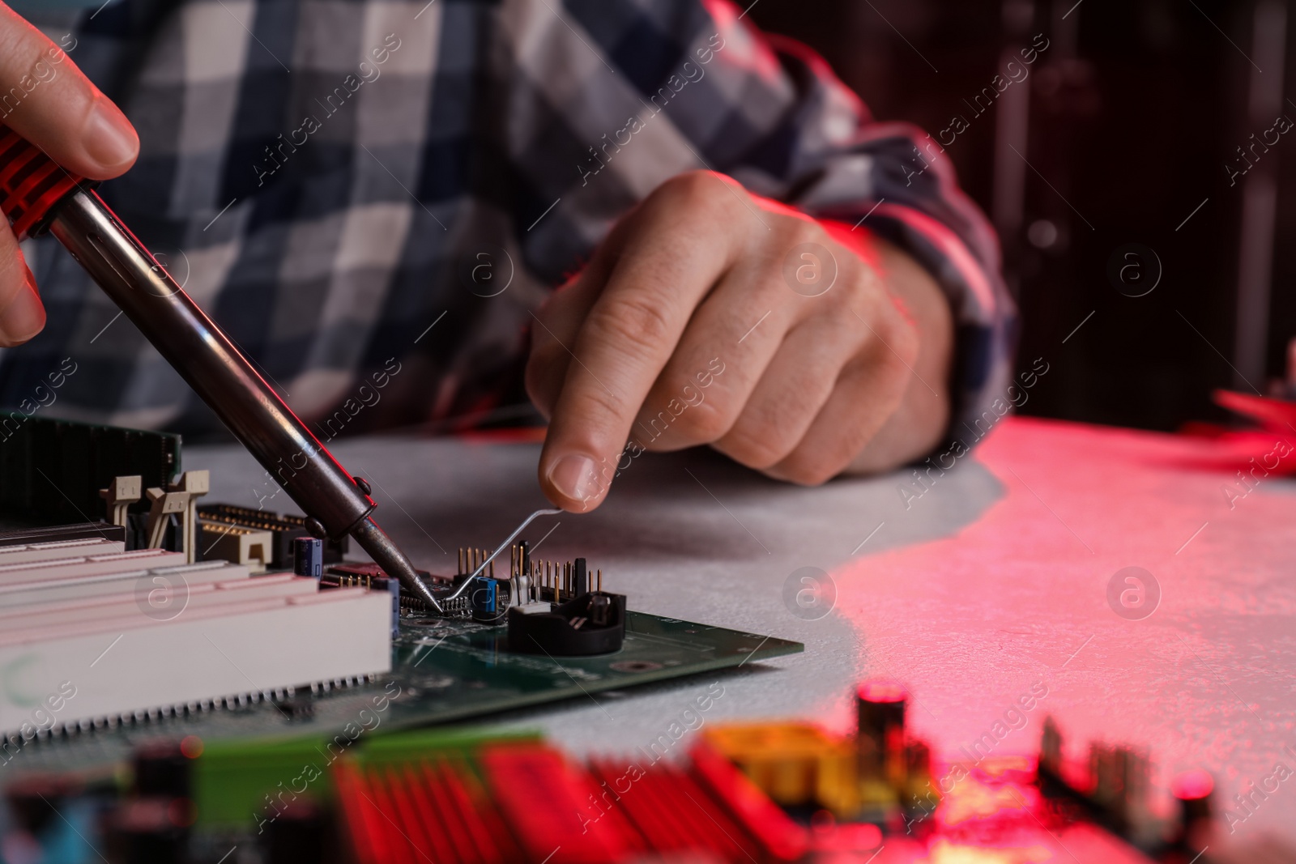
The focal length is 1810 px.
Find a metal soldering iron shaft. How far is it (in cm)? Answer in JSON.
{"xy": [224, 382], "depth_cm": 32.0}
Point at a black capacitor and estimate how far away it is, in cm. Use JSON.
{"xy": [880, 729], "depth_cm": 24.4}
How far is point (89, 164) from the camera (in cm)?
32.9
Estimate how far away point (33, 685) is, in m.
0.246
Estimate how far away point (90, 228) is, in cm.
32.1
